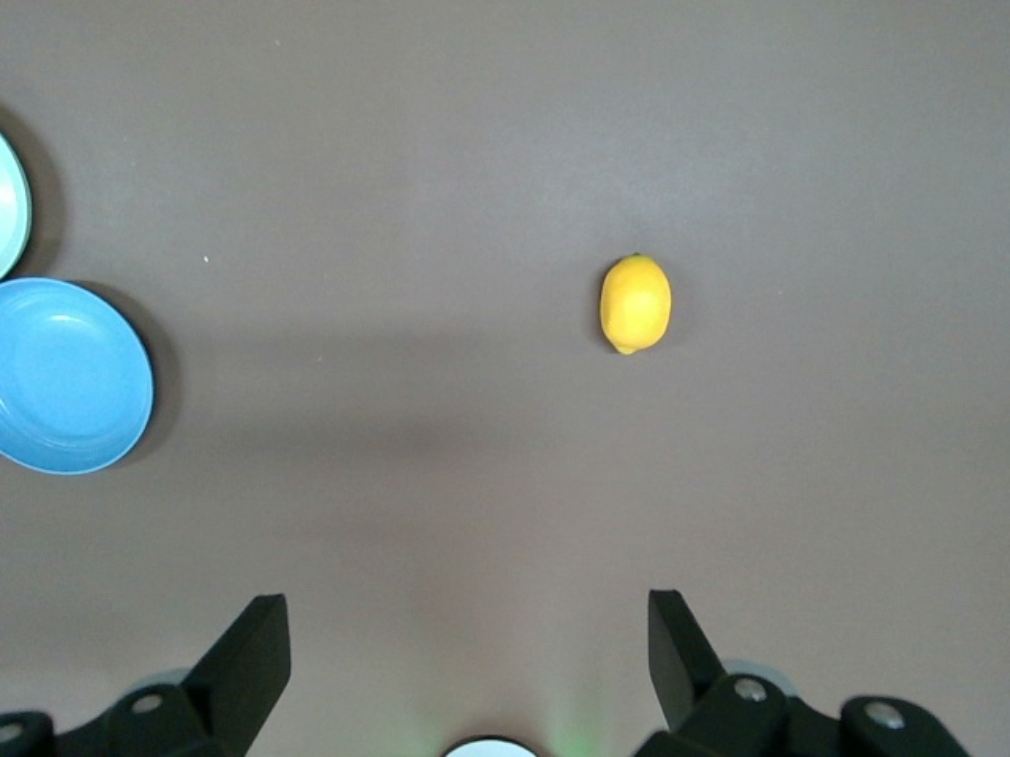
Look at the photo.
How far is the mint-green plate seen at (10,205) from where the picture was taken? Answer in metres. Just the number.
Answer: 0.557
Would you mind estimating how wide the lemon is? Answer in metres. Just the number.
Answer: 0.063
What's the 3D distance the lemon seen at (633,303) to the mint-green plate seen at (10,205)? Answer in metres. Just the number.
Answer: 0.575
